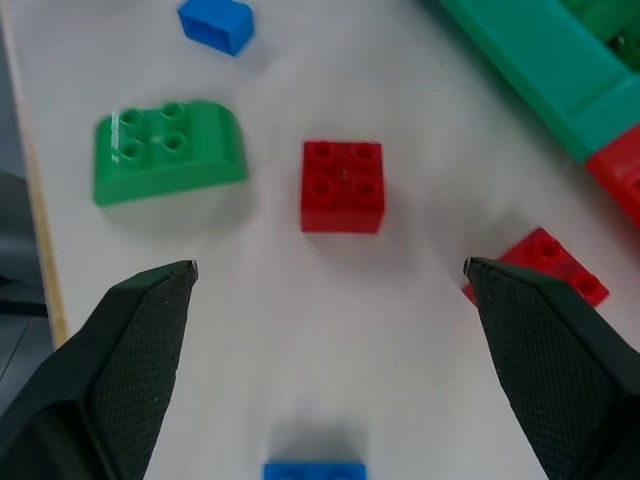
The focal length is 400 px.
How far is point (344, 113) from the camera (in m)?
0.186
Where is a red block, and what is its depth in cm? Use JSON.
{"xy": [343, 177], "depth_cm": 15.1}
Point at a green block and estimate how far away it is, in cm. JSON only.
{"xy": [172, 147], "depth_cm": 15.6}
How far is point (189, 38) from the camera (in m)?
0.205
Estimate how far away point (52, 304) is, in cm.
14.3
